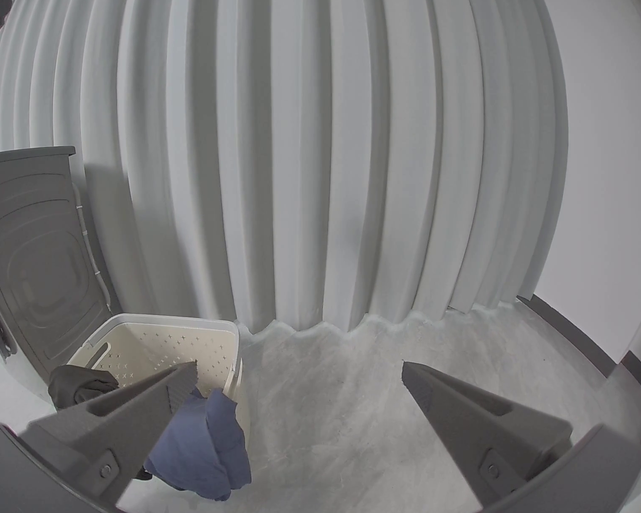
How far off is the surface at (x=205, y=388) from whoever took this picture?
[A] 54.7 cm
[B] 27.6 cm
A
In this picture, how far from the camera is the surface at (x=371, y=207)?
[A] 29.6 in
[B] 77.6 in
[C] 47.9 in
A
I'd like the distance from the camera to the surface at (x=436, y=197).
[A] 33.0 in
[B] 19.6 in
A
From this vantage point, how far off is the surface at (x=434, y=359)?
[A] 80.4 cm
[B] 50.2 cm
A
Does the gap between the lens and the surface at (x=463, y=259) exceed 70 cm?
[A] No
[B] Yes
B
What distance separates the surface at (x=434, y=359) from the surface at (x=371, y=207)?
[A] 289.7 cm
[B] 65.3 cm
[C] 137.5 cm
B
